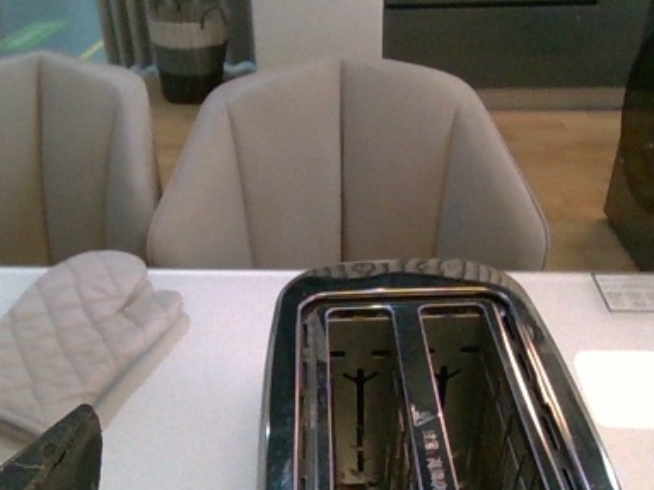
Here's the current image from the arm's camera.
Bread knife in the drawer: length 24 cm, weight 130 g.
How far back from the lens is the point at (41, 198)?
984 millimeters
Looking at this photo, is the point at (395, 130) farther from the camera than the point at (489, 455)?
yes
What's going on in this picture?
An empty two-slot toaster stands on a white table beside a pale quilted oven mitt, with beige upholstered chairs on the far side and a wood-toned floor beyond.
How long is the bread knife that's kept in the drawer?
The bread knife is 24 cm long.
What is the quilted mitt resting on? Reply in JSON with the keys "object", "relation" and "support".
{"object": "quilted mitt", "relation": "on", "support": "white table"}
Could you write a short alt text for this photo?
A shiny two-slot toaster and a quilted oven mitt on a white table, with padded chairs behind.
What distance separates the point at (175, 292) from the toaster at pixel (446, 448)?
456 millimeters
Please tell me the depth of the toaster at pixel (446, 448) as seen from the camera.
296 millimeters
